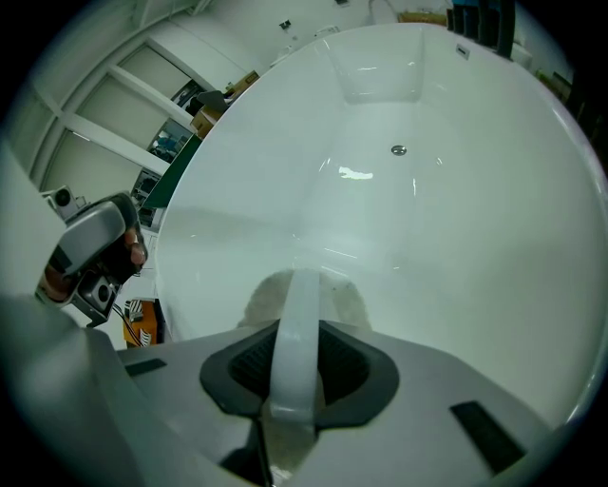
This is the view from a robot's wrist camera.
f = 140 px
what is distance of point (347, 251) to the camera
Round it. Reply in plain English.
Approximately 0.49 metres.

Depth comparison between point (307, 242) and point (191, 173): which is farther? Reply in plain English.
I think point (307, 242).

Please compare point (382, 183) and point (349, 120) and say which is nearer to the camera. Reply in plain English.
Looks like point (382, 183).

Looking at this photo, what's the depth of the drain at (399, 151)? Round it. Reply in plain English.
The camera is 0.47 metres from the drain at (399, 151).

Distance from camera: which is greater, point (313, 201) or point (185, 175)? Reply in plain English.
Point (313, 201) sits farther back.

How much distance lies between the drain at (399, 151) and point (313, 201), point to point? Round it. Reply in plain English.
roughly 0.44 metres

